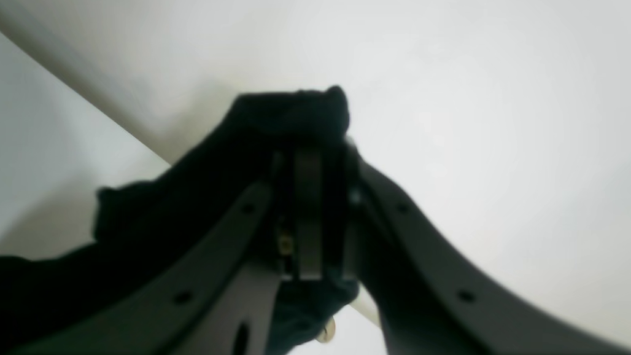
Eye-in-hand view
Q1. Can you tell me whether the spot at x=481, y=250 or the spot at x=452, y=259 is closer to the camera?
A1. spot at x=452, y=259

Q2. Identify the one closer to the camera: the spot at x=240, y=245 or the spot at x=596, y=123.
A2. spot at x=240, y=245

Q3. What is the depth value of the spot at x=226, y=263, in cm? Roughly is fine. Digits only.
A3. 7

